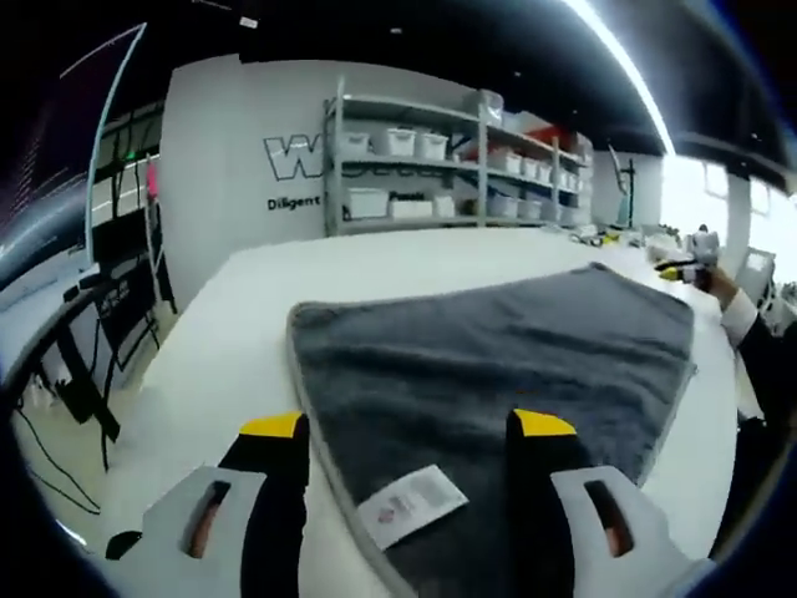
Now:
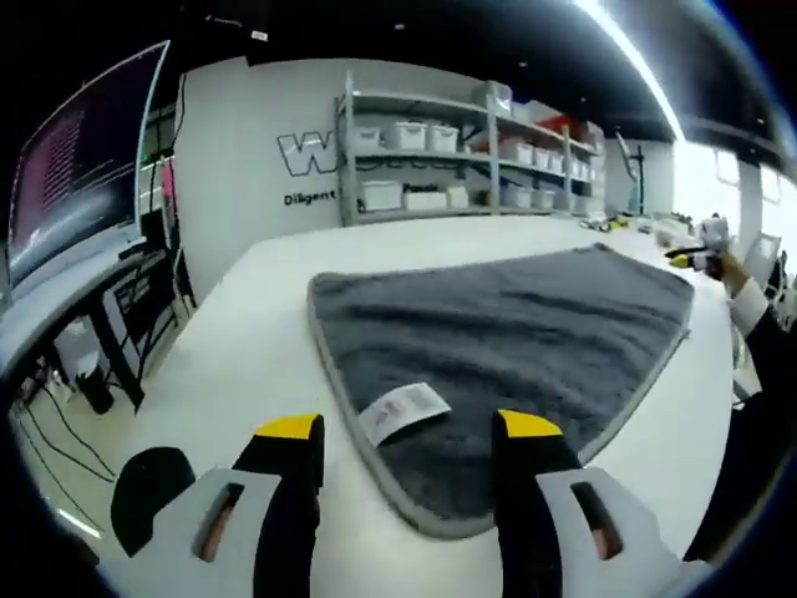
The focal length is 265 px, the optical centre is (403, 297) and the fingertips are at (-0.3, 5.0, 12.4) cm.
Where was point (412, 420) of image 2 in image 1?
[425, 522]
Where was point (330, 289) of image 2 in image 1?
[313, 321]
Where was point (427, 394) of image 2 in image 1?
[439, 484]
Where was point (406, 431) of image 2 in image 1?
[418, 533]
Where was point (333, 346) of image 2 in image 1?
[318, 404]
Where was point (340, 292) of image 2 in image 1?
[324, 325]
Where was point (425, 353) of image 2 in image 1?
[428, 416]
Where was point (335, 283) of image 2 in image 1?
[318, 313]
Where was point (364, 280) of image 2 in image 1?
[351, 311]
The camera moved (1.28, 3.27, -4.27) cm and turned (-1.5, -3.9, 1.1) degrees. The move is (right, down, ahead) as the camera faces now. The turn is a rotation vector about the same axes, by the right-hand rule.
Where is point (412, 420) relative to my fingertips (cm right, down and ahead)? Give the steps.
Match in image 1: (425, 522)
Lens distortion: too large to triangulate
Depth ≈ 13.5 cm
Right of the camera ≈ 0.5 cm
Down from the camera ≈ 6.8 cm
From the fingertips = (right, down, depth) - fingertips = (0.5, 6.8, 13.5) - (-0.3, 5.0, 12.4) = (0.8, 1.8, 1.1) cm
Between the fingers? maybe
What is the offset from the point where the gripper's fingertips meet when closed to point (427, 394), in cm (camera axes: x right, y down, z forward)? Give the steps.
Match in image 1: (439, 484)
Lens distortion: too large to triangulate
Depth ≈ 15.6 cm
Right of the camera ≈ 1.5 cm
Down from the camera ≈ 6.0 cm
From the fingertips = (right, down, depth) - fingertips = (1.5, 6.0, 15.6) - (-0.3, 5.0, 12.4) = (1.8, 1.0, 3.2) cm
Between the fingers? no
